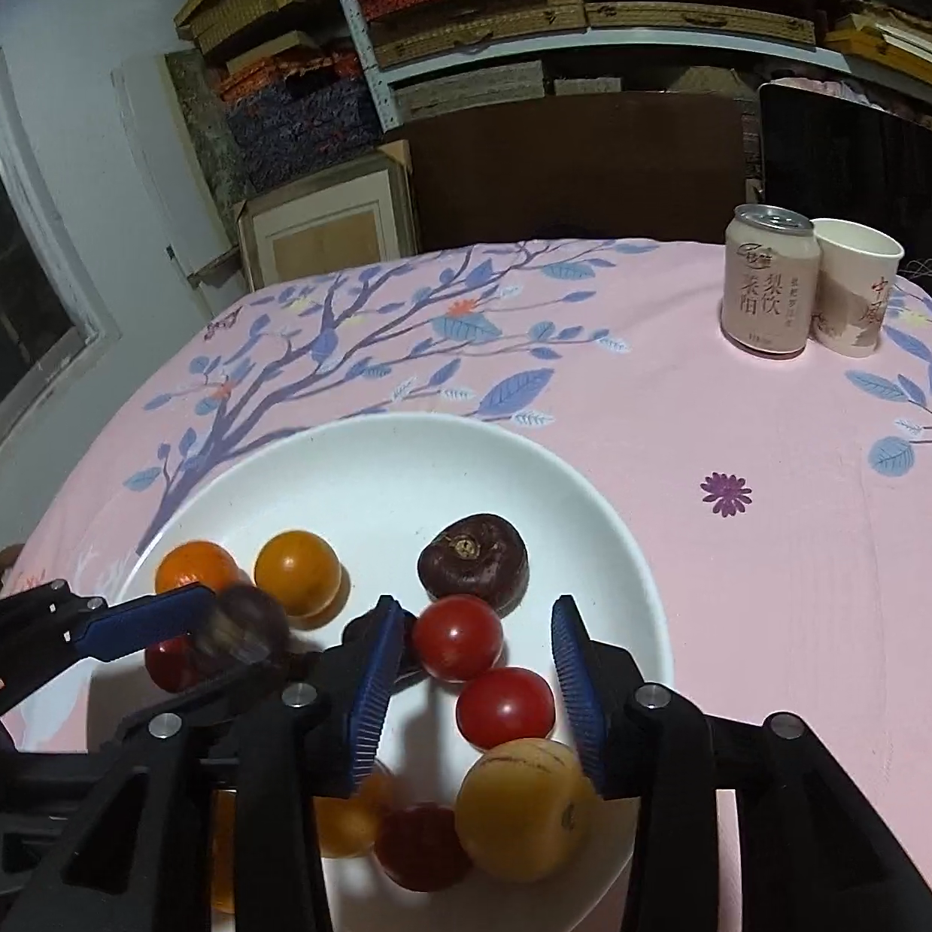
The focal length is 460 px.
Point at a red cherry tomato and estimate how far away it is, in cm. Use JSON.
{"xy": [456, 632], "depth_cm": 14.2}
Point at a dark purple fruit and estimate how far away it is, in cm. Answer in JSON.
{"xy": [477, 557], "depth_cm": 17.1}
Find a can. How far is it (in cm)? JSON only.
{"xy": [774, 252], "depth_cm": 20.3}
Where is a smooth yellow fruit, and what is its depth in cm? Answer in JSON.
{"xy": [523, 809], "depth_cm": 9.4}
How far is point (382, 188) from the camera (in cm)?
101.1
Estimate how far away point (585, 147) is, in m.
0.841
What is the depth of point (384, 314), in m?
0.391
